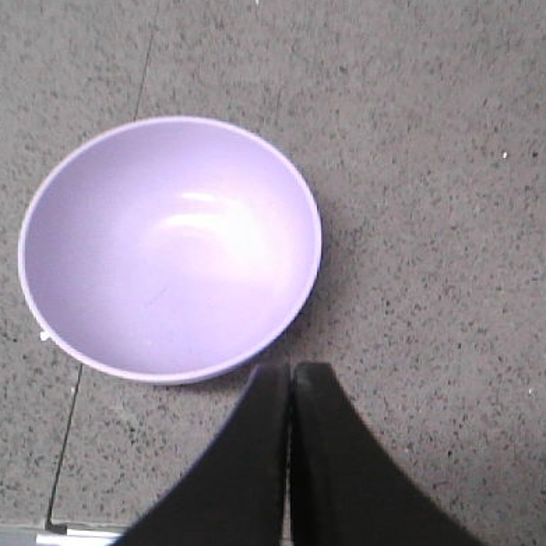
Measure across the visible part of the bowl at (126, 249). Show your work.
True size ~ 13.4 cm
Edges: (18, 249), (320, 249)
Apparent size = 320 - 18 = 302 px
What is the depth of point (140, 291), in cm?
34.7
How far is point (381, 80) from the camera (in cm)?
43.2
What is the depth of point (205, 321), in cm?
33.9
